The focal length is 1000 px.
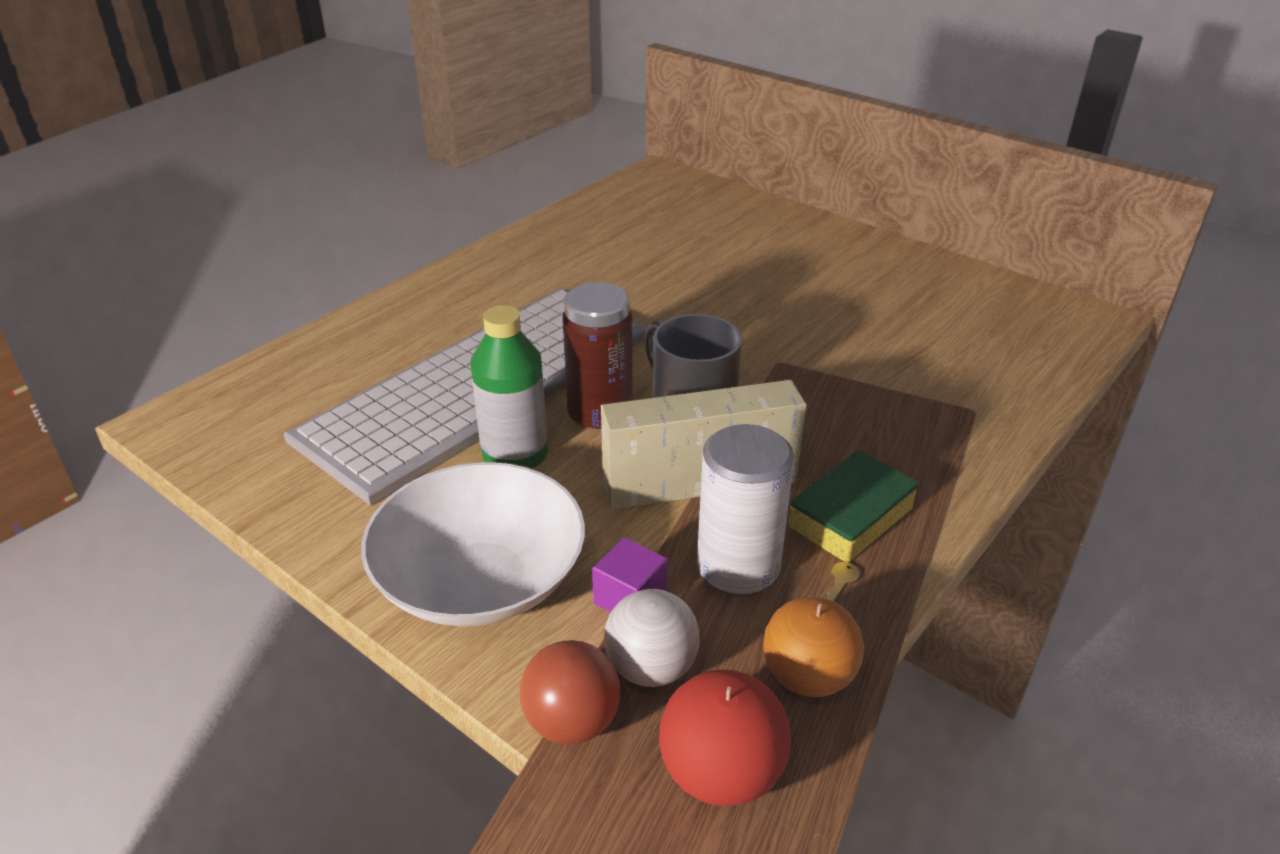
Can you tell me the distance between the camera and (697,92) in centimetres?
134.8

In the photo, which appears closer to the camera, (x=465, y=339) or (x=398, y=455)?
(x=398, y=455)

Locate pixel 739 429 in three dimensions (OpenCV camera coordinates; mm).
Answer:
(74, 2, 737)

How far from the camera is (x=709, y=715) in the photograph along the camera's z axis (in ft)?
1.954

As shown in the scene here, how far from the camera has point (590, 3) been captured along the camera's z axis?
11.552 feet

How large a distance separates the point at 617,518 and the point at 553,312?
31.4 cm

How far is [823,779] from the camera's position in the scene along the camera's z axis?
25.38 inches

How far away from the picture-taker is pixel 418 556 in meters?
0.792

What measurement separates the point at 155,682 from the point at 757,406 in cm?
123.6

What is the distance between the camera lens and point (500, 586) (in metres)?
0.774

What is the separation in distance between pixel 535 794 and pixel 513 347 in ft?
1.171

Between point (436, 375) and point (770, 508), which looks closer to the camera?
point (770, 508)

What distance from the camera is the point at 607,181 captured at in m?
1.377

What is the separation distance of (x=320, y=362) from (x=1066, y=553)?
973 mm

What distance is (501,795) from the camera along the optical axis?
1.432 meters

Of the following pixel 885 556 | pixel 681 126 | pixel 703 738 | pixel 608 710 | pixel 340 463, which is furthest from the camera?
pixel 681 126

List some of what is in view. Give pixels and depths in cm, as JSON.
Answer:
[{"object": "jar", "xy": [597, 350], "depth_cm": 87.7}, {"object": "ball", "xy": [569, 692], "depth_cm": 62.6}]

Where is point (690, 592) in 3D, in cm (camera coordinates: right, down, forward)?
(3.9, 12.8, 77.3)
